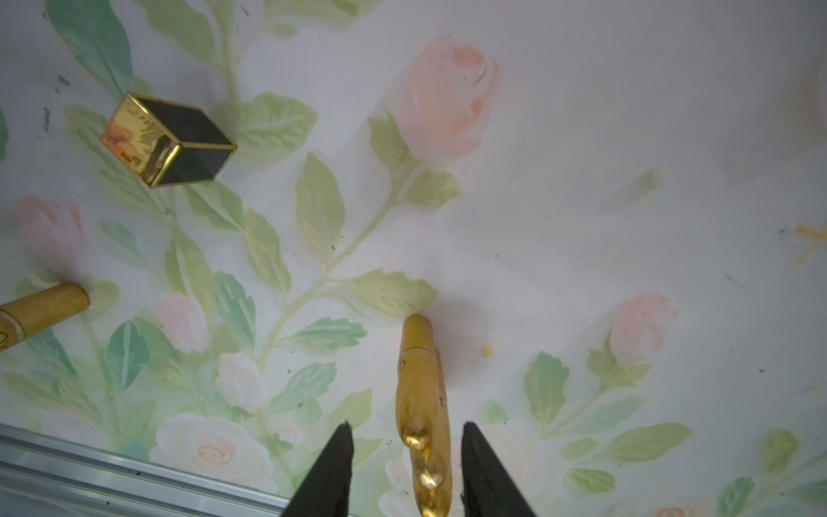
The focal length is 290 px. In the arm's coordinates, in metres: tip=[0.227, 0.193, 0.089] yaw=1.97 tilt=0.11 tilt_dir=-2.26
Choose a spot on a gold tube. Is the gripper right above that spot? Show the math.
Gold tube: pixel (418, 388)
Going straight down, the gripper lands at: (412, 366)
Gap right in the image ~ 0.003 m
Gap up in the image ~ -0.005 m
Image right, in the arm's axes = (cos(yaw), sin(yaw)) = (cos(1.97), sin(1.97)) = (-0.389, 0.921)
Image up, in the arm's axes = (-sin(yaw), cos(yaw)) = (-0.921, -0.389)
Move = gap right * image right + gap up * image up = 0.003 * (-0.389, 0.921) + (-0.005) * (-0.921, -0.389) = (0.003, 0.005) m
New position = tip + move = (0.227, 0.193) + (0.003, 0.005) = (0.230, 0.198) m
Length of the move = sqrt(0.003**2 + 0.005**2) = 0.006 m
Lined up (within 0.02 m)? 0.006 < 0.02, so yes
